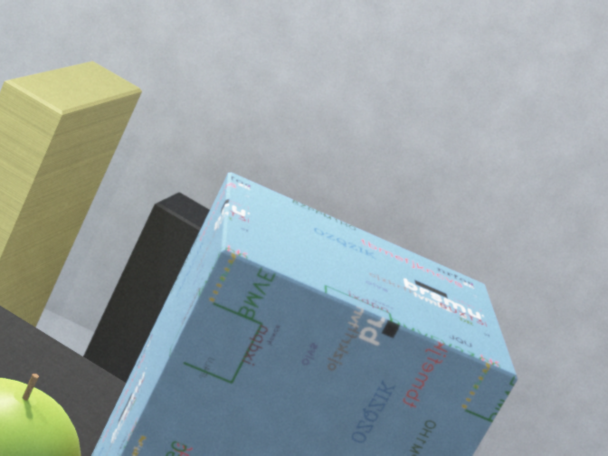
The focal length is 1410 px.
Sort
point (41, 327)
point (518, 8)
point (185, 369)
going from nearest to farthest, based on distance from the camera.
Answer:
point (185, 369), point (518, 8), point (41, 327)

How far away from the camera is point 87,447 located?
23.81 inches

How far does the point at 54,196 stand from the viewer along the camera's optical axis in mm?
2025

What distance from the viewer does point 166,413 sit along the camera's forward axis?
39.5 centimetres

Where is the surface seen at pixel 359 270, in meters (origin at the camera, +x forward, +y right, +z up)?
(0.411, 0.016, -0.013)

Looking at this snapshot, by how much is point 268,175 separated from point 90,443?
6.458 ft

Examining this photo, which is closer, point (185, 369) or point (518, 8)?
point (185, 369)

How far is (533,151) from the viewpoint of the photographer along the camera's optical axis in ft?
8.22

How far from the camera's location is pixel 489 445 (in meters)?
2.69

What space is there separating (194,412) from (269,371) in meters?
0.02

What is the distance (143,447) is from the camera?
0.40 m

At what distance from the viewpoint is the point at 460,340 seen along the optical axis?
398mm

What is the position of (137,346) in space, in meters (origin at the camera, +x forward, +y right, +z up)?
(2.385, -0.284, -0.201)

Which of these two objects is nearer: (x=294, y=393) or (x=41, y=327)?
(x=294, y=393)

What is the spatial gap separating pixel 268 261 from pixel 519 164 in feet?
7.12

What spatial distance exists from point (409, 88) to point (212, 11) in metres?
0.38

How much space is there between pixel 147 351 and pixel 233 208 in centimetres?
6.5

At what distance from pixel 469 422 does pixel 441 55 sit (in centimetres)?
211.0

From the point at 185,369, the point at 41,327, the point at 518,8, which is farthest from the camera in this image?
the point at 41,327

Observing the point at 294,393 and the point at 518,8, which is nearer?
the point at 294,393

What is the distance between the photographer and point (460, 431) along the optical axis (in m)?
0.40

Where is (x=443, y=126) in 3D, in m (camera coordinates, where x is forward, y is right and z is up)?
(2.507, 0.249, 0.182)

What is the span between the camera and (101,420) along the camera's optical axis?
63.0cm
